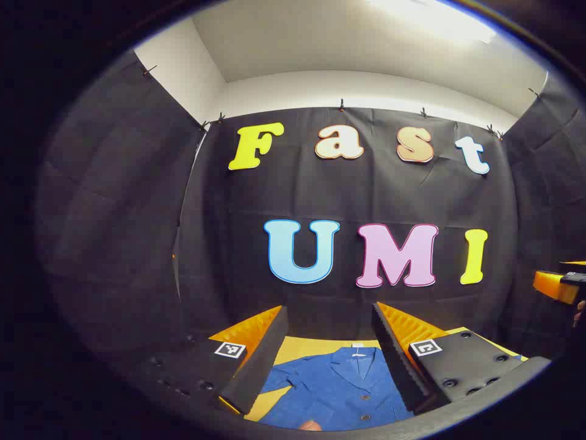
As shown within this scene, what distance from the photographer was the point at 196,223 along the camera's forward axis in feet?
3.122

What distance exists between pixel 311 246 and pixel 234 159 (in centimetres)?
63.6

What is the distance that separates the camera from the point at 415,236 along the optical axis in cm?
67.6

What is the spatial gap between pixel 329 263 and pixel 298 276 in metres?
0.154

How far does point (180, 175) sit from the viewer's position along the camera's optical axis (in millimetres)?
991

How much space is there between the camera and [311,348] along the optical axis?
663mm

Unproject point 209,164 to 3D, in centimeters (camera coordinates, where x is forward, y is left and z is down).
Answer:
(99.3, 48.3, -34.8)

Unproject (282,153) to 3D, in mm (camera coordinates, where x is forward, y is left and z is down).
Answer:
(902, 61, -364)

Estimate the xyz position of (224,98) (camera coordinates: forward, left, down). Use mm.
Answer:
(1224, 607, -1104)

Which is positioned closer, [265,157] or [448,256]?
[448,256]

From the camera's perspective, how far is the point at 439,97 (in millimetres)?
783

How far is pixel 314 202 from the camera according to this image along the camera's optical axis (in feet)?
2.774

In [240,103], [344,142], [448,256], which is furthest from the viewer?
[240,103]

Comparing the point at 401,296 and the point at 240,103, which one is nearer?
the point at 401,296

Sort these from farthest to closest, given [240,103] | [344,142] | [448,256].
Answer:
[240,103], [344,142], [448,256]

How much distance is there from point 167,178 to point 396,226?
1.176 meters

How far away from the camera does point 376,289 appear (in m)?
0.701

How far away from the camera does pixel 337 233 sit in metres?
0.801

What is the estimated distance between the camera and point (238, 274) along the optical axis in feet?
2.907

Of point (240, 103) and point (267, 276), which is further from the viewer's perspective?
point (240, 103)

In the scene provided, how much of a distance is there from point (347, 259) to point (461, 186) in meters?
0.681

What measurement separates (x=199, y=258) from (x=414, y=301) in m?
1.055

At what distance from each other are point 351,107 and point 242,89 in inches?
38.10
